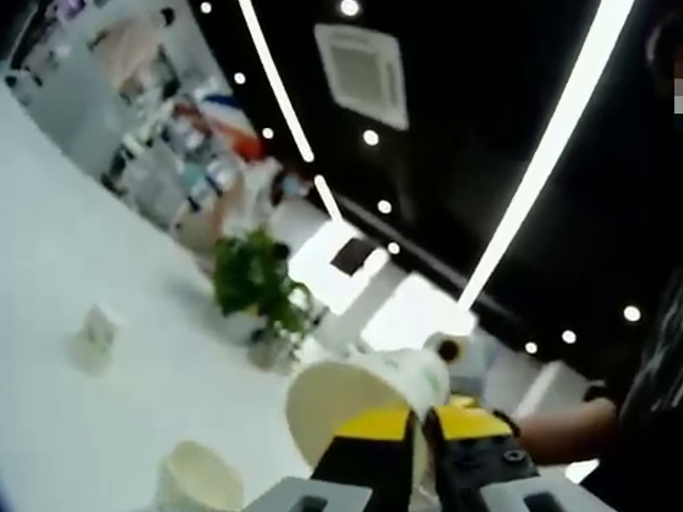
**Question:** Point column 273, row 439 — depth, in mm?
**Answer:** 500 mm.

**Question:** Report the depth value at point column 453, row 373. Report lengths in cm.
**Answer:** Estimated at 25.6 cm.

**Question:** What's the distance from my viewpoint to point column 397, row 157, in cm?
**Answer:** Somewhere near 354.6 cm.

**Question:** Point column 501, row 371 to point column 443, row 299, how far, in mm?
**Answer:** They're about 1693 mm apart.

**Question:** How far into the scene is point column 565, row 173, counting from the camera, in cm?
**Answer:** 198.1 cm from the camera.

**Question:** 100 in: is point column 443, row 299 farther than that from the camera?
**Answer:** Yes

